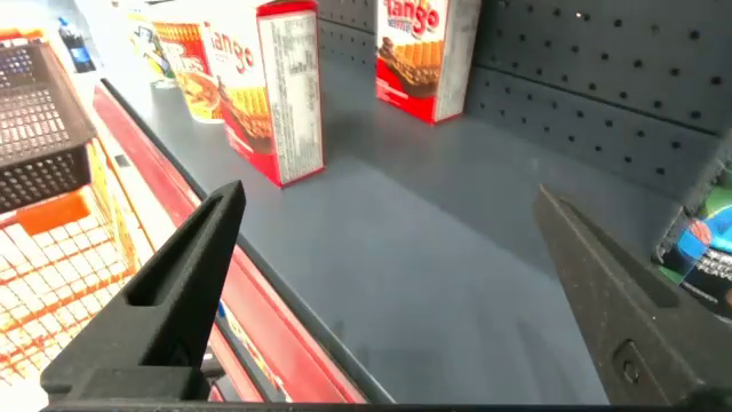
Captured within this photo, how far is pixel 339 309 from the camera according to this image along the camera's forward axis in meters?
0.211

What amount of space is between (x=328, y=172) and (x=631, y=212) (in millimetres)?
232

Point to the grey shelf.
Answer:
[435,252]

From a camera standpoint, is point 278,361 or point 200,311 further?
point 278,361

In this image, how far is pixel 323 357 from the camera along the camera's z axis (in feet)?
0.633

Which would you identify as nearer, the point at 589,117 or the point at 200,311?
the point at 200,311

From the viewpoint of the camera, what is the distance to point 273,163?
277 millimetres

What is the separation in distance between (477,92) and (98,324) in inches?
14.86

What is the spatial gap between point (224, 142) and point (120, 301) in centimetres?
29.3

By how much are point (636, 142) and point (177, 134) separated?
40.0cm

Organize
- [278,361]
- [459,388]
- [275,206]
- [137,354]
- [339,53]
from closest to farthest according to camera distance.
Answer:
[137,354], [459,388], [278,361], [275,206], [339,53]

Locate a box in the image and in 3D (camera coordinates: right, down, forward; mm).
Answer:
(281, 92), at (-55, -76, 247)

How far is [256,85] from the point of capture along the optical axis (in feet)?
0.799

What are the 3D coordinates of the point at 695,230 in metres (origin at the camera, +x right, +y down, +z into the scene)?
(0.182, 0.012, 0.205)

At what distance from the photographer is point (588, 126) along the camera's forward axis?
1.035 ft

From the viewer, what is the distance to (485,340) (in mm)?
196

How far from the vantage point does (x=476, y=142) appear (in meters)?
0.351

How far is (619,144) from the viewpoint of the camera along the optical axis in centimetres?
30.2

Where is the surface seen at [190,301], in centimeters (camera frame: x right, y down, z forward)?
(-3.9, 2.1, 8.4)
